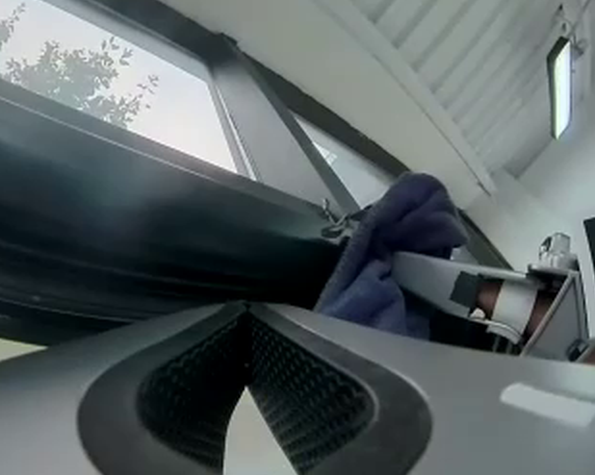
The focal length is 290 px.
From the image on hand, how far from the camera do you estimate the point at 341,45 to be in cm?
99.3

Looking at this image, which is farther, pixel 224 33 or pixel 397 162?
pixel 397 162

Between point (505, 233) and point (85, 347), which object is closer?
point (85, 347)

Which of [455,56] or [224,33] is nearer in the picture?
[224,33]

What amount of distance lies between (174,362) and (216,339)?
20 mm

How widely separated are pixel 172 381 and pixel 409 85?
163.1 centimetres

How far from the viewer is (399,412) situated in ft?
0.199

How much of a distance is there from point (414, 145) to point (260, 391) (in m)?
1.821

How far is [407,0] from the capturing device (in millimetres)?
1034

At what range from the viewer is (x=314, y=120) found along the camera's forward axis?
1.133 metres

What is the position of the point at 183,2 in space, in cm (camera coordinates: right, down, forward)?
(-32.4, -70.6, 64.5)

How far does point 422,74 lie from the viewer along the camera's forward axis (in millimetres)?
1407

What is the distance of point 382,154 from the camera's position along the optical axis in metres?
1.581

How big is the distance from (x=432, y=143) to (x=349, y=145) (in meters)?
0.742

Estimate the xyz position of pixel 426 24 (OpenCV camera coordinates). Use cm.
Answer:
(69.2, -100.1, 116.7)

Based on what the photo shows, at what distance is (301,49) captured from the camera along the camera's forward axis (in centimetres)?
93.6

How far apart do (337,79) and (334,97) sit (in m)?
0.080

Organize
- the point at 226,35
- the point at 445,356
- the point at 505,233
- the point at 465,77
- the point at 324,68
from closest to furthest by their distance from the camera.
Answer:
the point at 445,356 < the point at 226,35 < the point at 324,68 < the point at 465,77 < the point at 505,233

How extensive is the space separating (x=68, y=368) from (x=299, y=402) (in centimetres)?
6.7

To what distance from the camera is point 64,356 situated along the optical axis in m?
0.062

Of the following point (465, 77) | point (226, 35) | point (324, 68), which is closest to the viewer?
point (226, 35)

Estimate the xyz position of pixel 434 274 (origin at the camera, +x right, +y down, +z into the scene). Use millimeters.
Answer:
(84, 24, 181)

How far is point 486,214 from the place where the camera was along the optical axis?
99.45 inches
